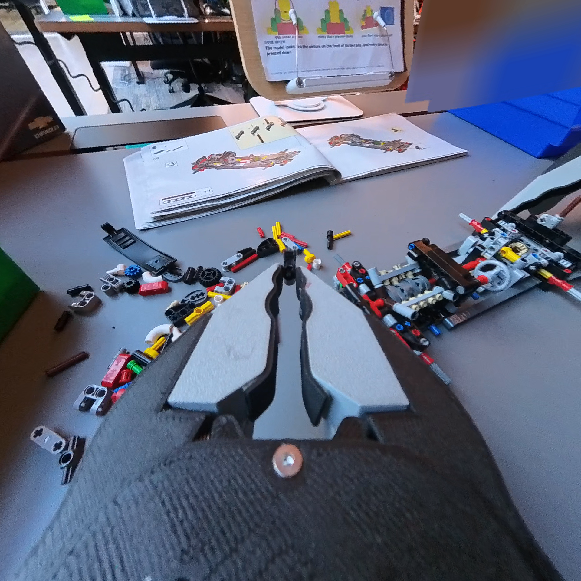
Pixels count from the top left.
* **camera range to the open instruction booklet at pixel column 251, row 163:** 35.0 centimeters
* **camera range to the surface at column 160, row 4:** 112.7 centimeters
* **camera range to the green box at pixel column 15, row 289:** 19.2 centimeters
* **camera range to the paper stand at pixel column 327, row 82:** 40.4 centimeters
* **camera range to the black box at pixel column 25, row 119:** 36.7 centimeters
